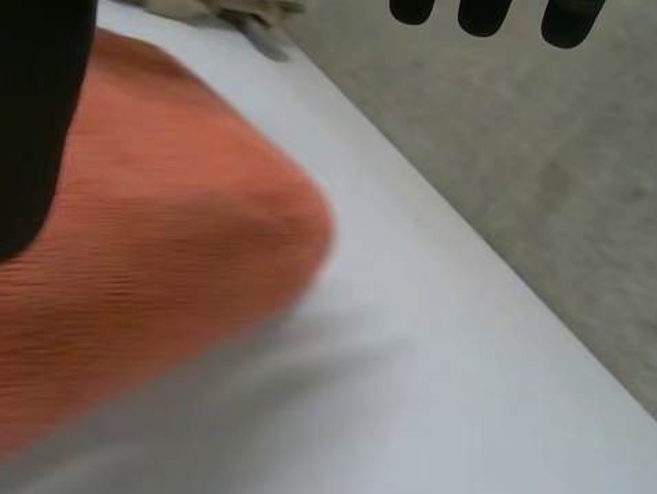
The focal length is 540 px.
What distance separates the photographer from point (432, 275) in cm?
45.4

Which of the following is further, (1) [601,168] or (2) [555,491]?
(1) [601,168]

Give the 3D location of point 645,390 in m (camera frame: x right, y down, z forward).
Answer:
(0.324, 0.146, 0.569)

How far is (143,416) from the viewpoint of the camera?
0.628 feet

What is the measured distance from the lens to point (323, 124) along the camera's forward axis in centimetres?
59.1

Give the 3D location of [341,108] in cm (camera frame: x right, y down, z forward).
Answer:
(1.7, -18.5, 71.3)

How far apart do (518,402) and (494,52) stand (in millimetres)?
443

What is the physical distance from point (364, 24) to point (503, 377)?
55.5 cm

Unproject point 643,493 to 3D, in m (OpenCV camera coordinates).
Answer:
(0.228, 0.178, 0.407)

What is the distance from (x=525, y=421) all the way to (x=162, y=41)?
0.419 meters

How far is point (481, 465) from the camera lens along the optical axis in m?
0.297

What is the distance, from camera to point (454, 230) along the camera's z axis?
2.000 feet

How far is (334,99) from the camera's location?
2.358 feet

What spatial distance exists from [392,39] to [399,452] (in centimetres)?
61.0

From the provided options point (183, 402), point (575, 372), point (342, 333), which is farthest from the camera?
point (575, 372)

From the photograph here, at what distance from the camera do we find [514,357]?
17.24 inches

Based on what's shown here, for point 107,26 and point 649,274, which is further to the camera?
point 649,274

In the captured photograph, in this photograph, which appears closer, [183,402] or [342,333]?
[183,402]

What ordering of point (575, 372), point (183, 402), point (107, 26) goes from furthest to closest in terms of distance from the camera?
1. point (575, 372)
2. point (107, 26)
3. point (183, 402)

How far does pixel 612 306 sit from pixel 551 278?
2.62 inches

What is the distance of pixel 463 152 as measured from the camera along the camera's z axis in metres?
0.677

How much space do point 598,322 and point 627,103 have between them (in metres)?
0.235

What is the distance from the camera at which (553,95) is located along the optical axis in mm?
614
